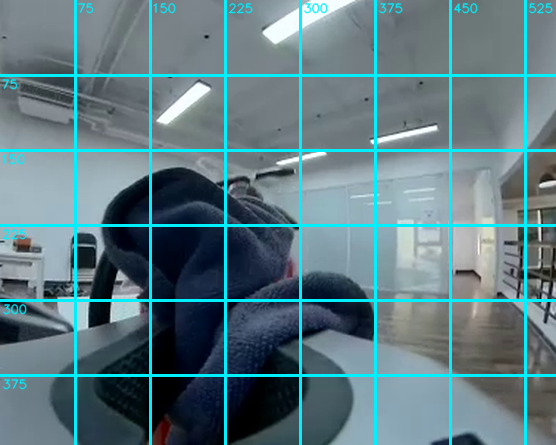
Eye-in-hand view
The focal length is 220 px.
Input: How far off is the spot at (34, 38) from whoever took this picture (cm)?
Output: 113
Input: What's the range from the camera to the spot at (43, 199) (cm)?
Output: 229
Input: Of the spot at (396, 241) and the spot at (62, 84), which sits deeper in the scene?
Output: spot at (396, 241)
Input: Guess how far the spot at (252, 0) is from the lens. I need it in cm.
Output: 187
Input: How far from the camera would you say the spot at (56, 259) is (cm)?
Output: 253
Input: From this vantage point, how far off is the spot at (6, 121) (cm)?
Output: 160
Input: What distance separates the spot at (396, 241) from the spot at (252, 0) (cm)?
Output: 495
